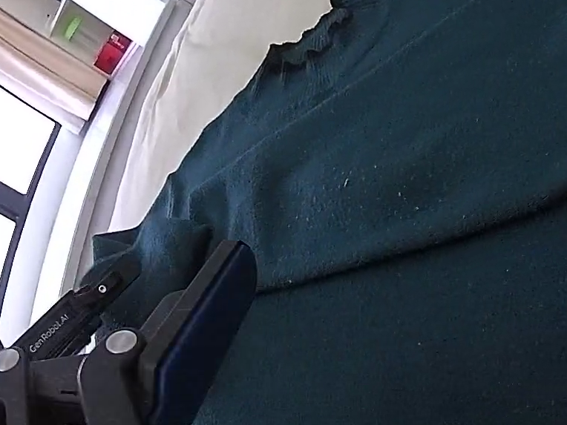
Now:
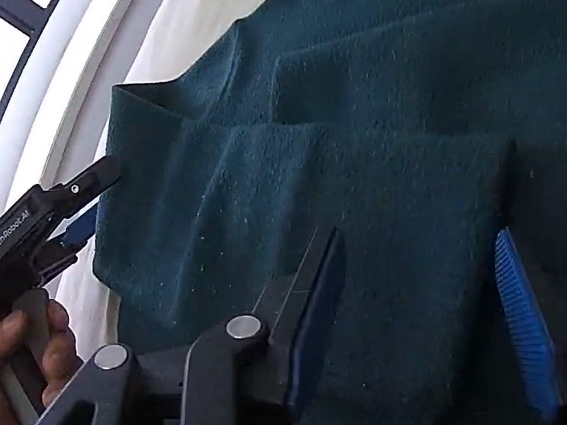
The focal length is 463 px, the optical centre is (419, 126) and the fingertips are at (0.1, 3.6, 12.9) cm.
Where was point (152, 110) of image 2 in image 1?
[124, 248]
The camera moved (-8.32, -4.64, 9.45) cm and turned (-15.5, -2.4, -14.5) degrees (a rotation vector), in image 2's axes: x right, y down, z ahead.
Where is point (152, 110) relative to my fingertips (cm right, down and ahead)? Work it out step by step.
Match in image 1: (124, 248)
Lens distortion: too large to triangulate
Depth ≈ 27.0 cm
Right of the camera ≈ -17.7 cm
Down from the camera ≈ -1.1 cm
From the fingertips = (right, down, depth) - fingertips = (-17.7, -1.1, 27.0) - (0.1, 3.6, 12.9) = (-17.8, -4.7, 14.1) cm
Would the fingertips close on that exact spot? no
